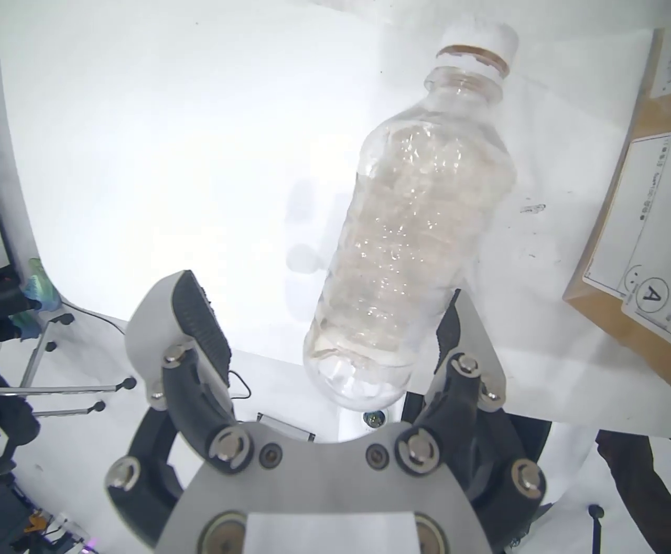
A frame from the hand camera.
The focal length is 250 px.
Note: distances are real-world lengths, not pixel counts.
> How far off is point (554, 337) from point (521, 110)?
5.6in.
> From where this photo was taken, how far away is point (91, 117)?
6.9in.
> What's the range from the camera to point (555, 418)?
7.1in.
> Next, the distance between point (555, 418) and point (91, 117).
16.8in.
> Answer this for the image: point (554, 337) closer to the camera than point (276, 410)? Yes or no?
Yes.
> Report the depth value at point (521, 110).
4.8in.
> depth from camera for point (546, 56)
4.3in.
> Point (91, 44) is how far from the camera?
6.1in.
